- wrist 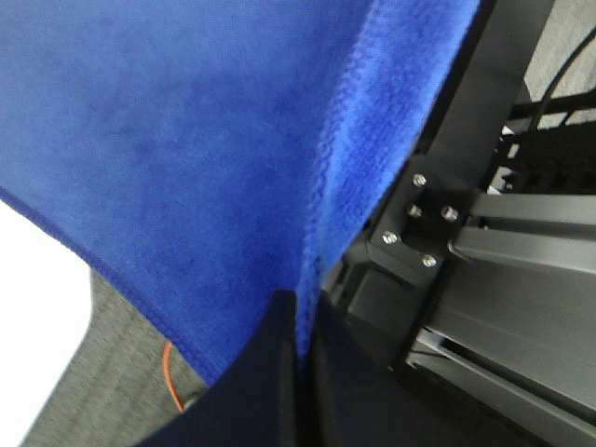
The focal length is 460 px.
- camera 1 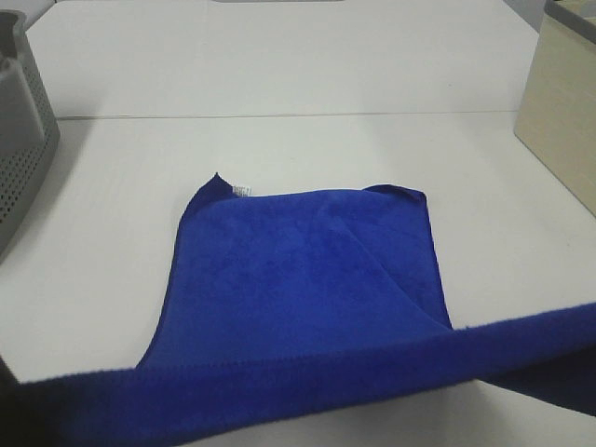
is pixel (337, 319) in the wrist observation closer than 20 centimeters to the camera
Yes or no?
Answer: yes
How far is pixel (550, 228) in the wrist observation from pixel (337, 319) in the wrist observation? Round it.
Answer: 20 centimeters
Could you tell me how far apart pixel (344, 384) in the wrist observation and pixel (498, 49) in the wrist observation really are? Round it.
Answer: 43 centimeters
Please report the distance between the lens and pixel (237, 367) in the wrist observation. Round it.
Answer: 8 centimeters
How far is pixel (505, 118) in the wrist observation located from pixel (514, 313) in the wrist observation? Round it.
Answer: 19 centimeters
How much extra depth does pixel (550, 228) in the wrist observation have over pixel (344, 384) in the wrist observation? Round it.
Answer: 18 centimeters
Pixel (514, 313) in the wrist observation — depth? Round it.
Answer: 35 centimeters
